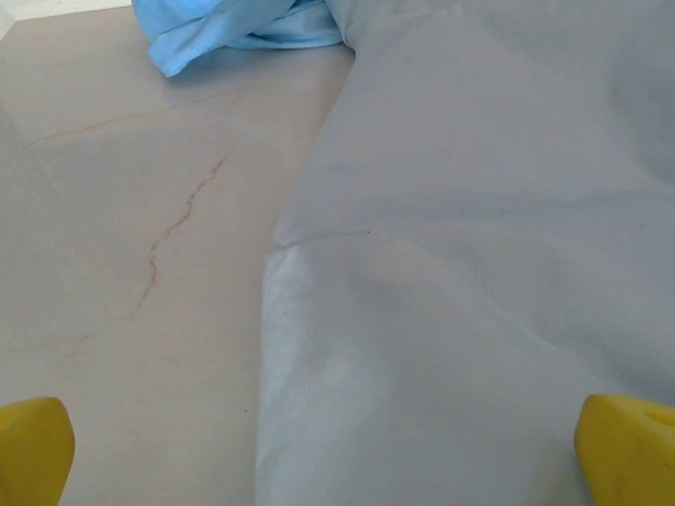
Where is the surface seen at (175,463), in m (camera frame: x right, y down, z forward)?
(-0.052, 0.067, 0.160)

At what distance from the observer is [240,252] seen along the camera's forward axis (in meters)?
0.216

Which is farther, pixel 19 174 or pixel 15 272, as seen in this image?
pixel 19 174

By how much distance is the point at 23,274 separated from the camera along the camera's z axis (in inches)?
8.67

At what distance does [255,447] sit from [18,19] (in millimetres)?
444

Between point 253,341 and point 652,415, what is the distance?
132 mm

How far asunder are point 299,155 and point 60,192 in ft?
0.421

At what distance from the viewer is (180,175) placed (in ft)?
0.840

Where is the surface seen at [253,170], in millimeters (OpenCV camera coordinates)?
(-43, -42, 252)

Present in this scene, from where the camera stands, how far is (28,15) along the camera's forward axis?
1.352 feet

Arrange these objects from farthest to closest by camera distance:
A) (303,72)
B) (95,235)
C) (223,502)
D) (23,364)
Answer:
(303,72) → (95,235) → (23,364) → (223,502)

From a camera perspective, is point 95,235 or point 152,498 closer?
point 152,498

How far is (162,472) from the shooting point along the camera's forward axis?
0.520ft

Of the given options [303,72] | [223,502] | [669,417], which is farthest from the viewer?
[303,72]

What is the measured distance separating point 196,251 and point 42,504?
140 millimetres

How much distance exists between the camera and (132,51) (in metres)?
0.358

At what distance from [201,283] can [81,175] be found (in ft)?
0.376

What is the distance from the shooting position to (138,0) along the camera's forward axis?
0.329 meters

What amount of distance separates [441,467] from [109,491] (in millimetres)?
105

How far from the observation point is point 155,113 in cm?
30.0

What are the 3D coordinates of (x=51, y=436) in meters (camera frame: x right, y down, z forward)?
(-0.052, 0.033, 0.089)

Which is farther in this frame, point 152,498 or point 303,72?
point 303,72

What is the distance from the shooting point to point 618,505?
0.090 m
